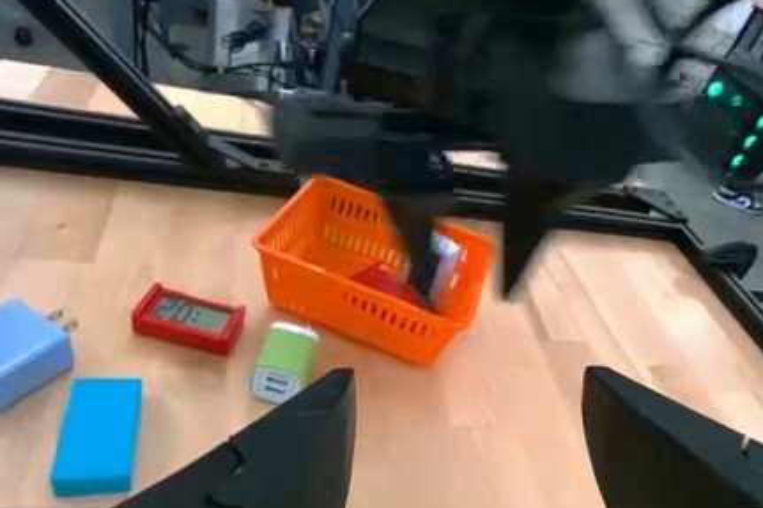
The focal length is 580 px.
Query: Is the fingertip distance to the green charger at 285,361 shorter than 10 cm? Answer yes or no.
Result: No.
